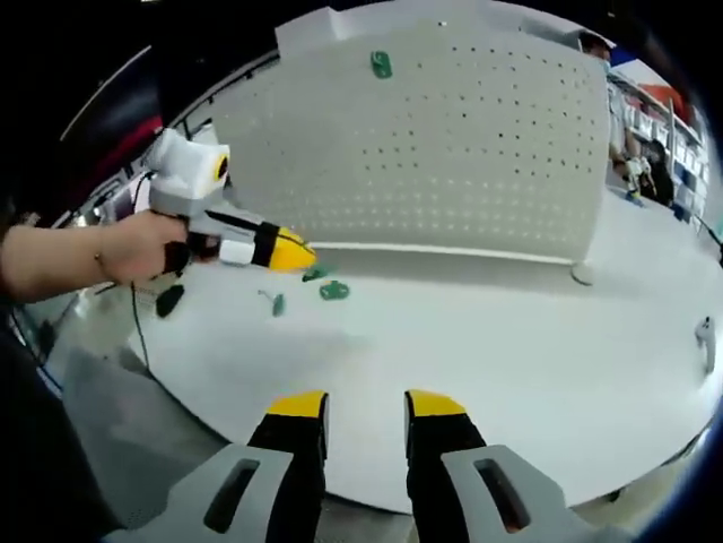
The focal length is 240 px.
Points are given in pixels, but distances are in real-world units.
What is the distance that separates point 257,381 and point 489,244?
0.406 meters

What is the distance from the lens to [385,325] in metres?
0.301

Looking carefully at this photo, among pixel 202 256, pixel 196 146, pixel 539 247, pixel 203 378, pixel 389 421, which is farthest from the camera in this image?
pixel 539 247

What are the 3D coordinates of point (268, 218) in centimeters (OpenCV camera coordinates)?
(-21.5, -13.6, 48.6)

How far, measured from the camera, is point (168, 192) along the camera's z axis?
0.455 feet

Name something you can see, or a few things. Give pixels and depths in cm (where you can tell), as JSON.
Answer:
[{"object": "pegboard", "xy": [452, 148], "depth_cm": 28.8}, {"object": "mounted hook", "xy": [381, 66]}]

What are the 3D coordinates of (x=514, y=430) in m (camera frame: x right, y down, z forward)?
(0.142, 0.143, 0.162)

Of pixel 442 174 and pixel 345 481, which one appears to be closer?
pixel 345 481

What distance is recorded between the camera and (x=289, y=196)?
1.409 feet

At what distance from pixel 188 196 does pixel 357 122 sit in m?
0.265

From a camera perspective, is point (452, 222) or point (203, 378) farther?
point (452, 222)

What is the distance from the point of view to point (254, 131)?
1.155 ft

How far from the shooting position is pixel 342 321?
0.317m

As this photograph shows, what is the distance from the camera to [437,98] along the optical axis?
0.245 metres

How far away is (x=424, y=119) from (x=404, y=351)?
30.8cm

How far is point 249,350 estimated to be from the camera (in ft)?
0.983

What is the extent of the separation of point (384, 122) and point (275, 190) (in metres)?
0.255

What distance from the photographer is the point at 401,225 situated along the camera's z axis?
400mm
